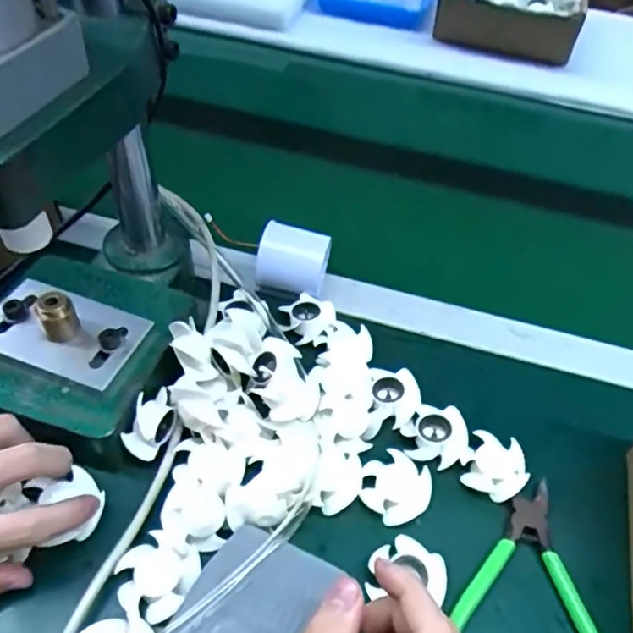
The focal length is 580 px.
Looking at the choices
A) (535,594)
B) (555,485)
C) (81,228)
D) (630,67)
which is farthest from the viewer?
(630,67)

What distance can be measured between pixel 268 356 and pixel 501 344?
0.192 m

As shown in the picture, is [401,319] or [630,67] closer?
[401,319]

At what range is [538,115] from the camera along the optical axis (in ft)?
2.581

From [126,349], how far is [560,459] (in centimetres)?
30.3

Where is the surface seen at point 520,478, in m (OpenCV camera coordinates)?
(0.135, 0.107, 0.388)

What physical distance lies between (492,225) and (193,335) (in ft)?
1.062

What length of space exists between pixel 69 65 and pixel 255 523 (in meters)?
0.256

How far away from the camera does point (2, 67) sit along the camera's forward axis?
0.222m

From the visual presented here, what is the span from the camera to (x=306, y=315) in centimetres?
45.5

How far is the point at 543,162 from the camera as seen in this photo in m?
0.837

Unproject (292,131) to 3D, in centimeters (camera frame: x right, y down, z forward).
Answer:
(-2.8, -21.8, 68.0)

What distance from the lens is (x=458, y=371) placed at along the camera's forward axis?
443 millimetres

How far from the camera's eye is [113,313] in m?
0.396

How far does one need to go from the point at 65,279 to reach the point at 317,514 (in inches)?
9.45

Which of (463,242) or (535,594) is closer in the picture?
(535,594)

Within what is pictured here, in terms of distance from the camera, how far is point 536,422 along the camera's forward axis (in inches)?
16.64

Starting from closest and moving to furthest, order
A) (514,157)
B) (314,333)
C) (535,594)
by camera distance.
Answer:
(535,594), (314,333), (514,157)

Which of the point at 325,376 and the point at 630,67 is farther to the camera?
the point at 630,67

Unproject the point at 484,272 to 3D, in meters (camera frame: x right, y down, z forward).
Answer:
(0.168, -0.045, 0.579)

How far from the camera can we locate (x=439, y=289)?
0.587 meters

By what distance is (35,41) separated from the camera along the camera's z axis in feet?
0.758

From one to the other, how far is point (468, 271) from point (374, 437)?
0.249m
